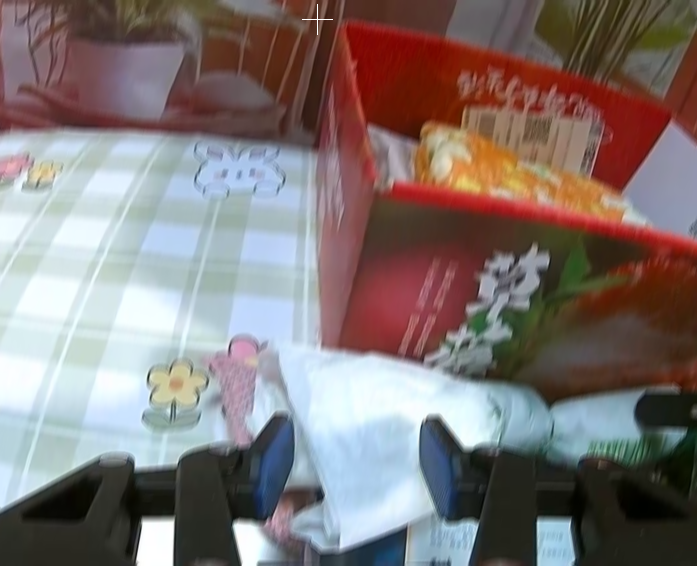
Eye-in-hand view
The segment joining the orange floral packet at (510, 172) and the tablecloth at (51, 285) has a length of 30 cm.
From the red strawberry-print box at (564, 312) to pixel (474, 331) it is 4 cm.
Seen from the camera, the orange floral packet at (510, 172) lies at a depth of 31 cm.
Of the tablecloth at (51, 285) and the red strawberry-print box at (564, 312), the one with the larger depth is the tablecloth.
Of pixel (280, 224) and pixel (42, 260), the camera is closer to pixel (42, 260).
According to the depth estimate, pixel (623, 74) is 48 cm from the camera.
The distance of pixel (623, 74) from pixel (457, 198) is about 48 cm.
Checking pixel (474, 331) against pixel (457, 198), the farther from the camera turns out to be pixel (474, 331).
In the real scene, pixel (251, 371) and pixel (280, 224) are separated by 13 cm, point to point.
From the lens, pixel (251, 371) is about 25 cm away.
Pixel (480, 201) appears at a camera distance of 16 cm.
